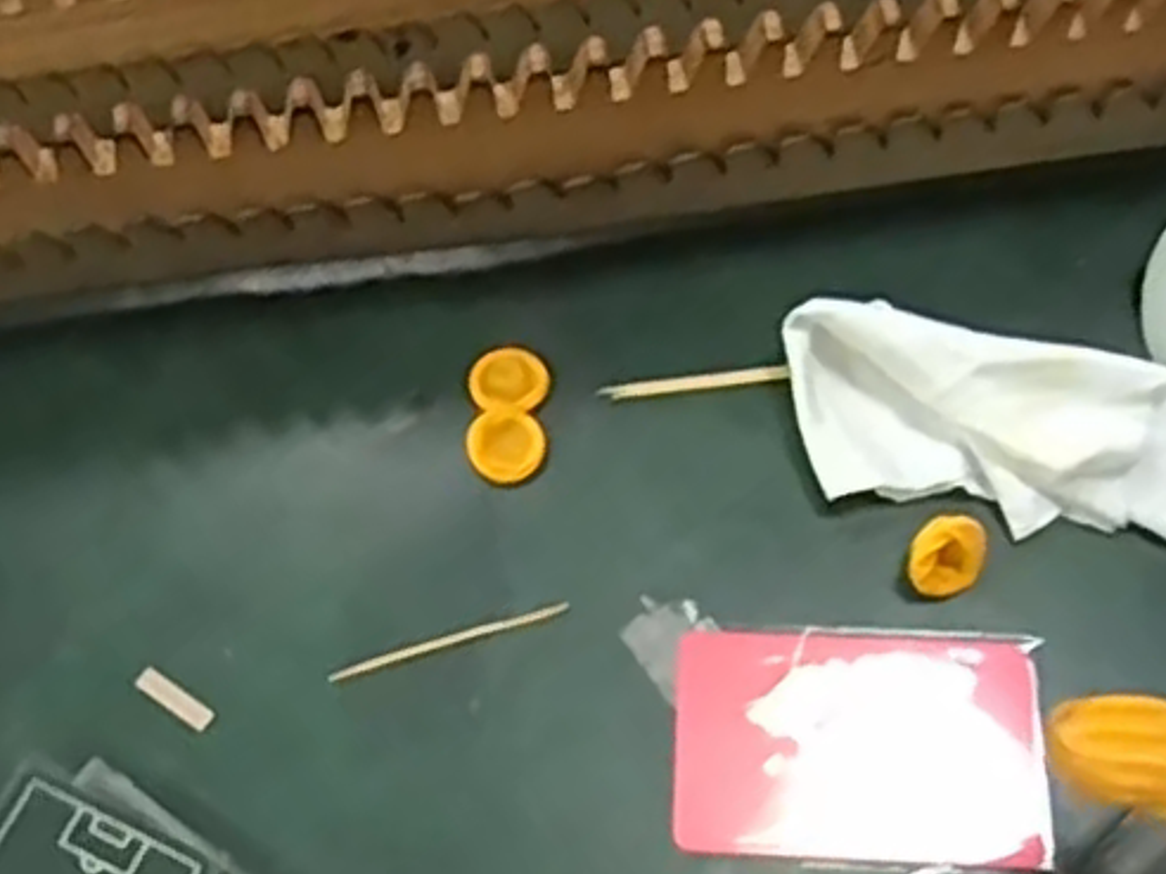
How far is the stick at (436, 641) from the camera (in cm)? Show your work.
Endpoints: (327, 678), (568, 605)
Physical size: about 6.4 cm
Size in pixels = sqrt((568 - 327)^2 + (678 - 605)^2) = 252 px
Focal length: about 1340 px
Distance = focal length * physical size / size in pixels = 1340 * 6.4 / 252 = 34.0 cm
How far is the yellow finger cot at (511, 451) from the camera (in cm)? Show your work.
Endpoints: (464, 443), (548, 443)
Physical size: about 2.3 cm
Size in pixels = 548 - 464 = 84 px
Distance = focal length * physical size / size in pixels = 1340 * 2.3 / 84 = 36.7 cm
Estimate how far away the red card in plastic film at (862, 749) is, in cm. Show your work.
Endpoints: (673, 743), (1044, 754)
Physical size: about 9.0 cm
Size in pixels = sqrt((1044 - 673)^2 + (754 - 743)^2) = 371 px
Distance = focal length * physical size / size in pixels = 1340 * 9.0 / 371 = 32.5 cm
